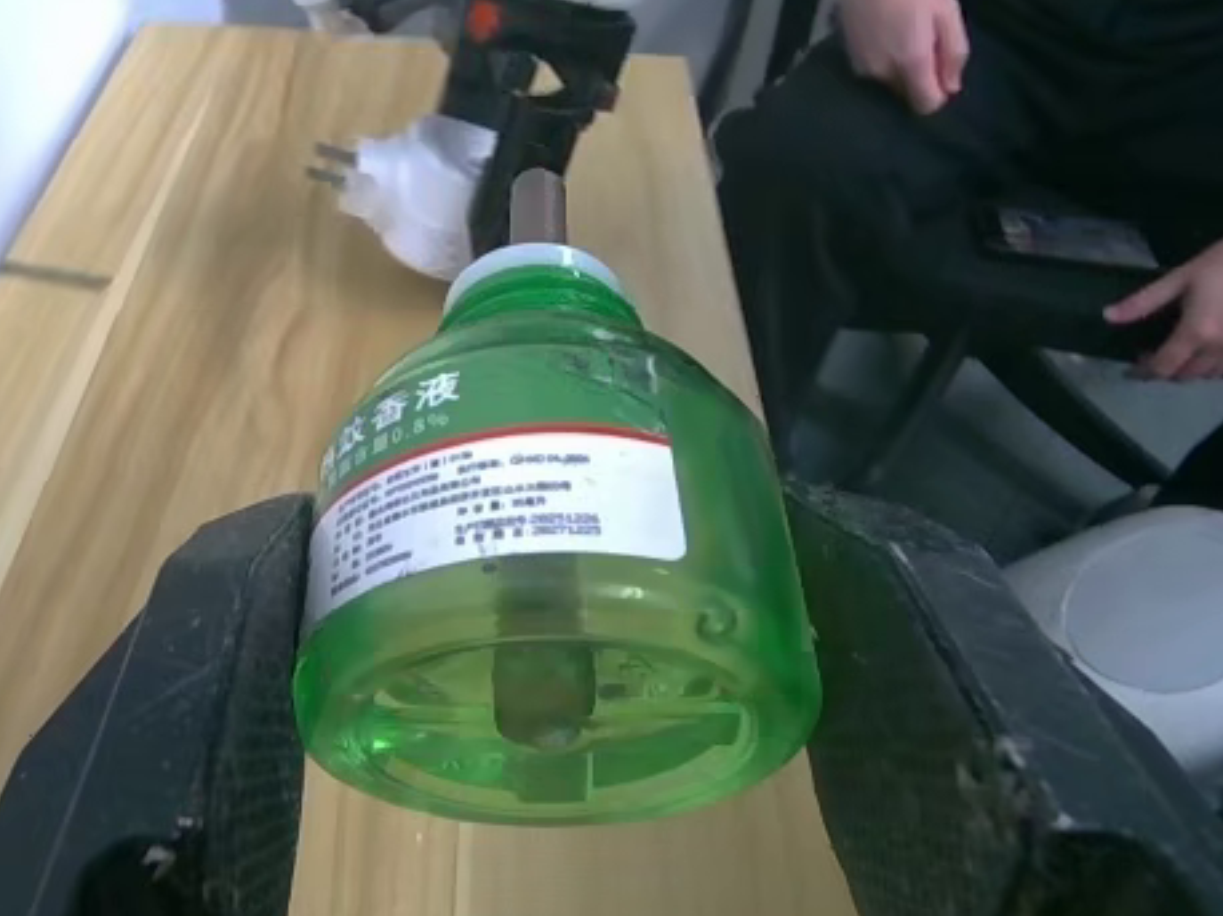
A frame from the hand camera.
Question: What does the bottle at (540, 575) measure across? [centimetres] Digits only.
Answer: 3.7

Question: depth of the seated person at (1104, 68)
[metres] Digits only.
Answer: 0.869

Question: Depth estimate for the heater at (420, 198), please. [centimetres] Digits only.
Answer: 36.7

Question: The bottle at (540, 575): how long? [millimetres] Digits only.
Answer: 58

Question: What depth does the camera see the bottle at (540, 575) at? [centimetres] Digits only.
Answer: 7.1

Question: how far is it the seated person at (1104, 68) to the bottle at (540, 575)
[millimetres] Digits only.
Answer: 1008

